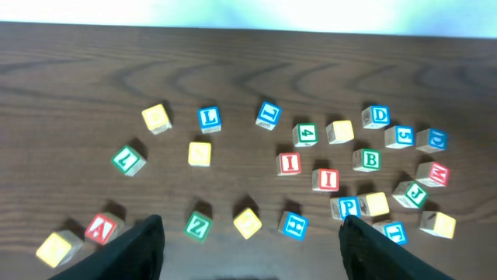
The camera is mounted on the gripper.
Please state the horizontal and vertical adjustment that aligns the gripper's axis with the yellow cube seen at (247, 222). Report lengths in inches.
left: 0.2 inches / down: 7.1 inches
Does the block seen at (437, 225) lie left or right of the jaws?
right
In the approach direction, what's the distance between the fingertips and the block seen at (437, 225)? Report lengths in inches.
around 8.3 inches
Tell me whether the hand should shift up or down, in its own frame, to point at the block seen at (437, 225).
down
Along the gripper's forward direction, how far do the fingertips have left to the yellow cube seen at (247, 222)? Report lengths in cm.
around 19.0 centimeters
